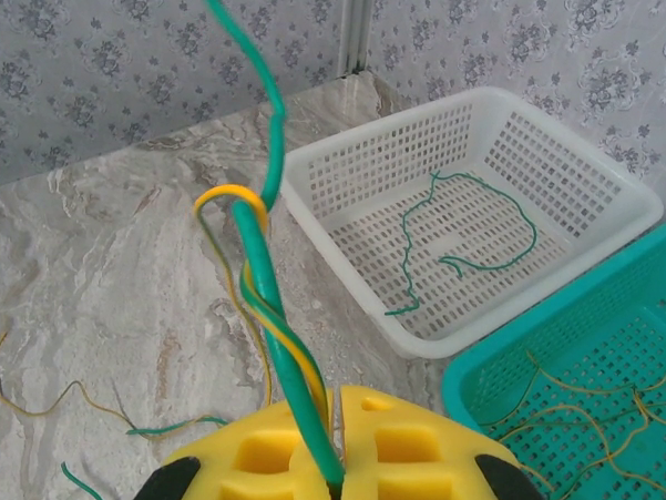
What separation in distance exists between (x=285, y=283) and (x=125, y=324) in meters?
0.169

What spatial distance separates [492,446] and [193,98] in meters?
0.724

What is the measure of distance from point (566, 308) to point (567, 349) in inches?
3.85

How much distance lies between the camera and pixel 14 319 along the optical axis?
1.429 feet

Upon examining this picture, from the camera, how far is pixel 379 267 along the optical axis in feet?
1.623

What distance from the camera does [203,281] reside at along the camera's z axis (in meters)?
0.478

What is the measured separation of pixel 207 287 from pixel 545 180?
43.1 centimetres

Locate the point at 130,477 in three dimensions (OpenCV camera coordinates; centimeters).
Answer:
(-16.8, 18.8, 35.6)

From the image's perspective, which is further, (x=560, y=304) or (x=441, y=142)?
(x=441, y=142)

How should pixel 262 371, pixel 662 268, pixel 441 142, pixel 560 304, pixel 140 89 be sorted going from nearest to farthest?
pixel 560 304 → pixel 262 371 → pixel 662 268 → pixel 441 142 → pixel 140 89

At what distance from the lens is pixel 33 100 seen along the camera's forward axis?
21.96 inches

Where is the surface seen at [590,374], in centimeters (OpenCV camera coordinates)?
(25.7, 12.4, 43.2)

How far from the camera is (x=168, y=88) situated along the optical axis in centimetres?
65.3

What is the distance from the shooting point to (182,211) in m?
0.539

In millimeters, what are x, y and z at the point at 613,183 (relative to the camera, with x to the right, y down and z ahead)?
(313, -74, 480)

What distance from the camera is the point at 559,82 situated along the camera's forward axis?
0.513 m

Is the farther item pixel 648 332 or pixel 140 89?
pixel 140 89

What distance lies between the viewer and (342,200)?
0.526m

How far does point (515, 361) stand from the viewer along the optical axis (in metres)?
0.377

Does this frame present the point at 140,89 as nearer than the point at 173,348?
No

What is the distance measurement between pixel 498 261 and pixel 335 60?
506 millimetres

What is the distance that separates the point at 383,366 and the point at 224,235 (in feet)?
0.791

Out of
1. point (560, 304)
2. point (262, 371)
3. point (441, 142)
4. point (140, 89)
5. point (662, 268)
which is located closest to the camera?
point (560, 304)
